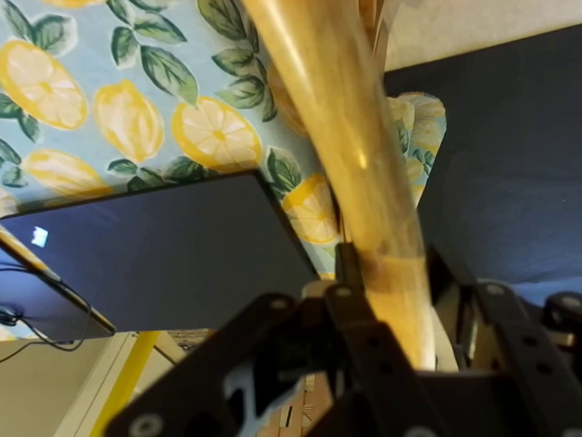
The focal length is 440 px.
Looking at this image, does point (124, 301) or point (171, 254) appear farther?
point (124, 301)

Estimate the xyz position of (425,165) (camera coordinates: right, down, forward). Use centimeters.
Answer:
(20.6, -8.2, 67.1)

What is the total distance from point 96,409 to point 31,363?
16.03 inches

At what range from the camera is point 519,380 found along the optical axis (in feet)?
0.271

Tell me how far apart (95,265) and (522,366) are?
53.2cm

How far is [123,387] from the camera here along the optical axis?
151.9cm

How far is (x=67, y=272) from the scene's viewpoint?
566 mm

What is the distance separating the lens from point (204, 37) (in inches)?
12.52

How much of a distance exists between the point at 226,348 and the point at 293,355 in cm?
2.4

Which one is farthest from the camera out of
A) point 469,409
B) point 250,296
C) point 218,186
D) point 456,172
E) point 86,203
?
point 456,172

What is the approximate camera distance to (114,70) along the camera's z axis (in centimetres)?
35.6

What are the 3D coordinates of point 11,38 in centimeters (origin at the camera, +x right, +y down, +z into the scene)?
(-21.7, -14.0, 35.9)

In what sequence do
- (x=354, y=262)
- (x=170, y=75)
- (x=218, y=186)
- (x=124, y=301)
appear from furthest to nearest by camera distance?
(x=124, y=301), (x=218, y=186), (x=170, y=75), (x=354, y=262)

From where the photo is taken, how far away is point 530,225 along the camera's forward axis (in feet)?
4.381

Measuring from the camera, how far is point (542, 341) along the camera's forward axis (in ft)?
0.308

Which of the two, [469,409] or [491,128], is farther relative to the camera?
[491,128]

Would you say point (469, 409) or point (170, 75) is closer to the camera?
point (469, 409)

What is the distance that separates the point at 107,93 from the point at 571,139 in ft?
3.781

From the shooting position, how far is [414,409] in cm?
7.4

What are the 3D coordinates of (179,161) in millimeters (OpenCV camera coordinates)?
(-100, -52, 409)

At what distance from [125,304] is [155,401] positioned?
549mm

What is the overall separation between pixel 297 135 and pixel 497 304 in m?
0.294

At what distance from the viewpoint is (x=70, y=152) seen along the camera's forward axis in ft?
1.423
